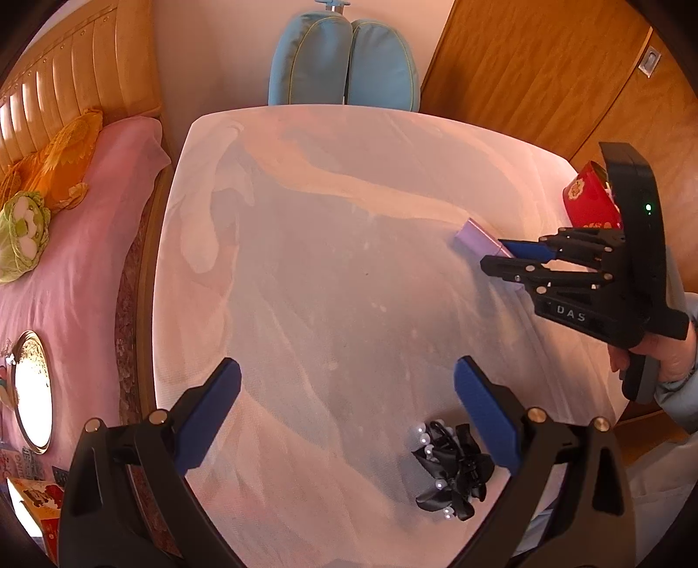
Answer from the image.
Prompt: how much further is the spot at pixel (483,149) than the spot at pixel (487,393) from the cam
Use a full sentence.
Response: Subtracting the depth of the spot at pixel (487,393) from that of the spot at pixel (483,149) gives 9.4 inches.

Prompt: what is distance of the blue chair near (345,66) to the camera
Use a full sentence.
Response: In this image, the depth of the blue chair near (345,66) is roughly 20.6 inches.

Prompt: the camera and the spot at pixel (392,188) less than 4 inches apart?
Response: no

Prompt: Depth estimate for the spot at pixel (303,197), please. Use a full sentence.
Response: From where the picture was taken, the spot at pixel (303,197) is about 8.2 inches away.

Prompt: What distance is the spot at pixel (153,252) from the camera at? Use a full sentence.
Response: The spot at pixel (153,252) has a depth from the camera of 25.7 inches.

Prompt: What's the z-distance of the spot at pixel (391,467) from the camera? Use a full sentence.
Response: Looking through the camera, the spot at pixel (391,467) is about 5.1 inches away.

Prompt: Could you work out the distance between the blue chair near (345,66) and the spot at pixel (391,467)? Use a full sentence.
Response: Measured point to point, the blue chair near (345,66) and the spot at pixel (391,467) are 31.0 inches apart.

